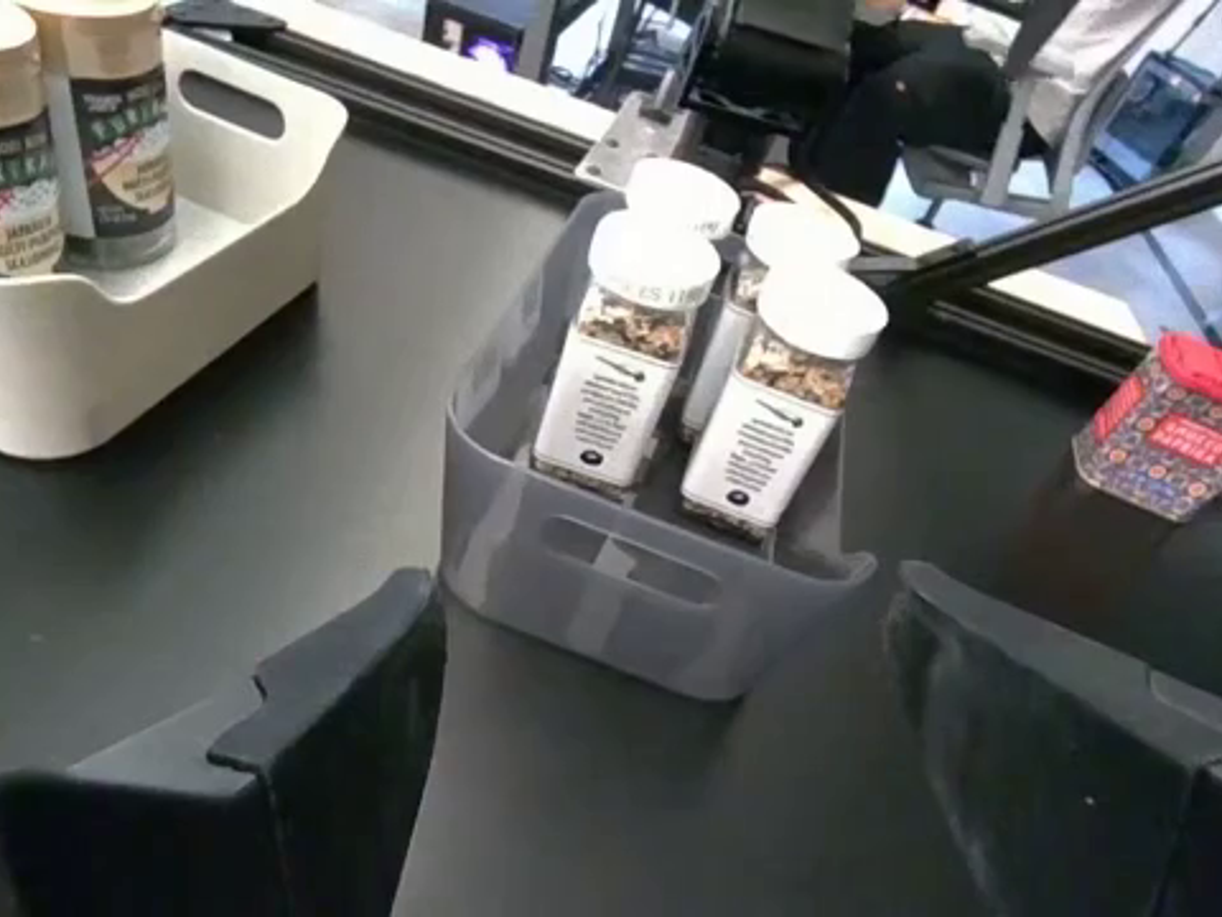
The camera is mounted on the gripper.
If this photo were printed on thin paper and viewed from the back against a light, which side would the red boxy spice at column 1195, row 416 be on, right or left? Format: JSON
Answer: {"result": "left"}
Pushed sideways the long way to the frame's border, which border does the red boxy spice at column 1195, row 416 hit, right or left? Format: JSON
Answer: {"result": "left"}
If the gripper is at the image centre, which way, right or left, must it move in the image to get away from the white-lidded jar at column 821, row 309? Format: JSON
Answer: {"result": "left"}
